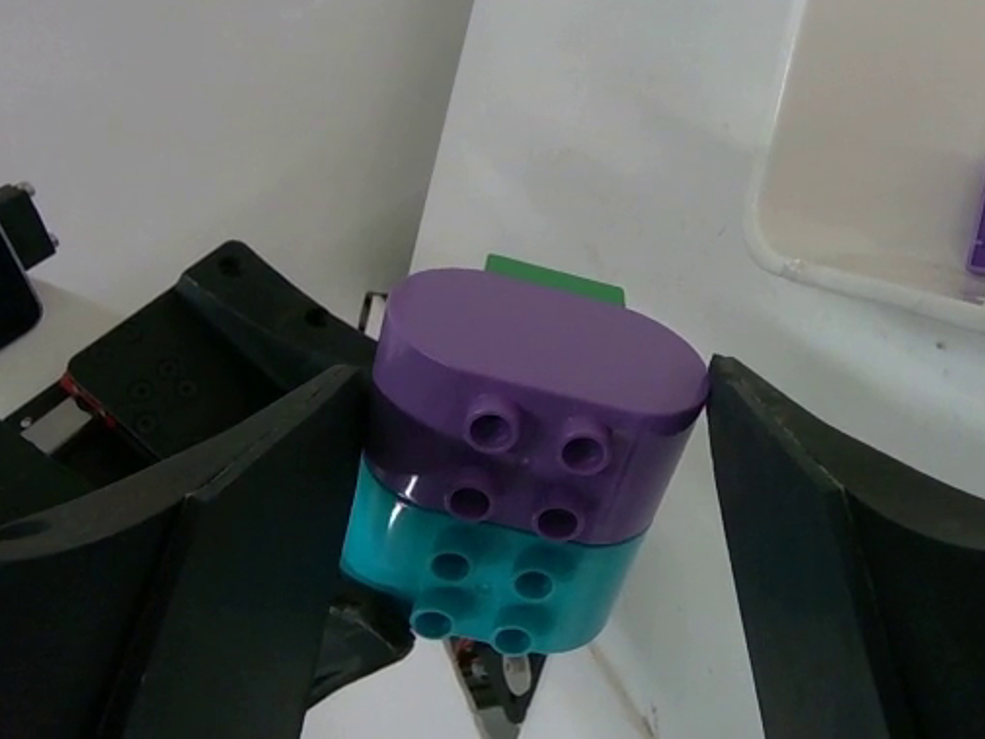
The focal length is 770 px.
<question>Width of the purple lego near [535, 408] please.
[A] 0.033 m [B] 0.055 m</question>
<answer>[B]</answer>
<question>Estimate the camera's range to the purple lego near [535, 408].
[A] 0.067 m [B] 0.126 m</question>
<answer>[B]</answer>
